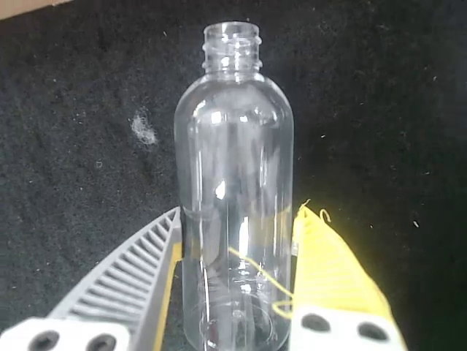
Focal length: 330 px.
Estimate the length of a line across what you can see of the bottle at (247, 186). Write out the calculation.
Actual span ≈ 4.1 cm
Edges: (179, 186), (291, 186)
Apparent span = 291 − 179 = 112 px
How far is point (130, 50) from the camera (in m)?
0.145
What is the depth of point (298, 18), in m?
0.139
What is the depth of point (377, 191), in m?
0.143
